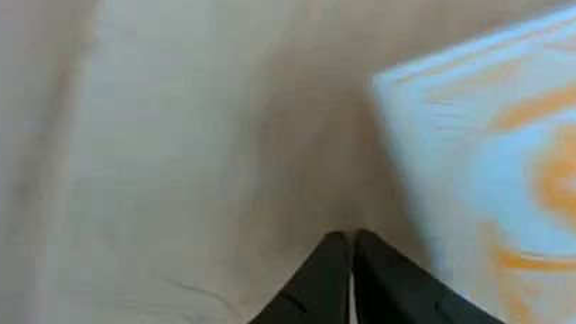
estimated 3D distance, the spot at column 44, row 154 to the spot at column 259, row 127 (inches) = 2.0
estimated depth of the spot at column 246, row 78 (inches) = 4.3
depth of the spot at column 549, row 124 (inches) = 3.9
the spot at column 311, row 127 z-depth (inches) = 4.3
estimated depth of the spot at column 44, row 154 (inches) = 4.5
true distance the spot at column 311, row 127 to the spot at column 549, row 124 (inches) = 2.1
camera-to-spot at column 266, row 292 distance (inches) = 4.5
